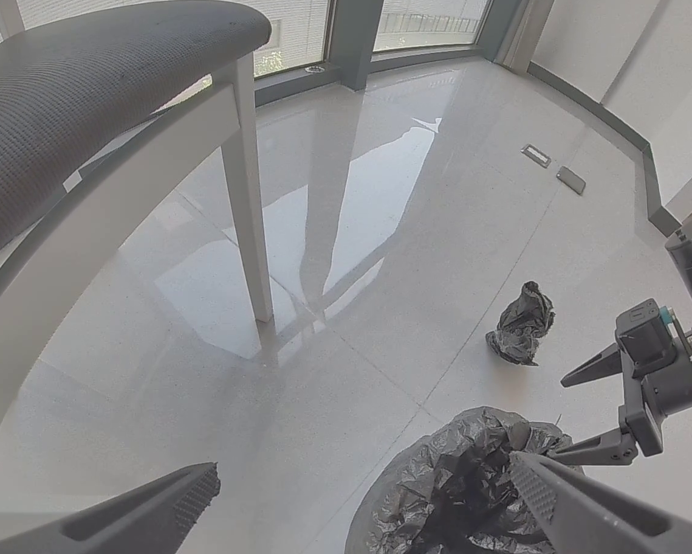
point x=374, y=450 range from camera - 43.2 centimeters
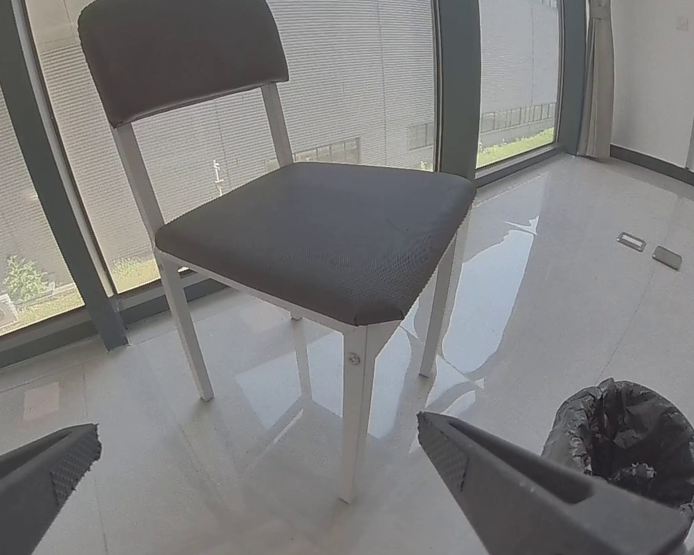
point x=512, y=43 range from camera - 159.3 centimeters
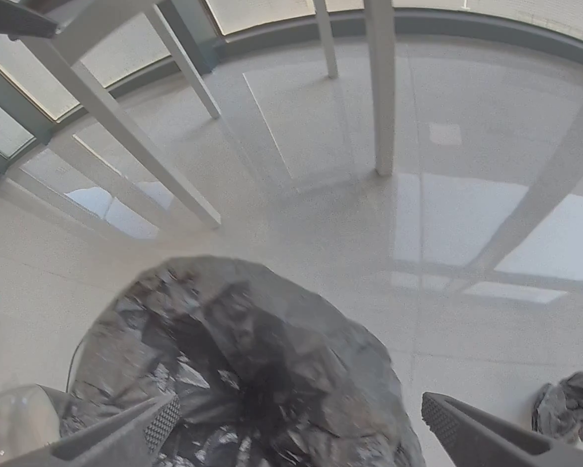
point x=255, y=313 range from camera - 13.4 centimeters
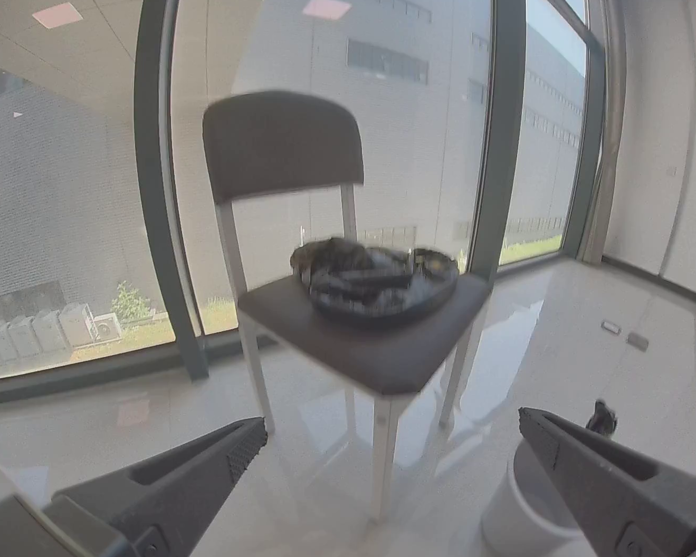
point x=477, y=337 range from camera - 106.7 centimeters
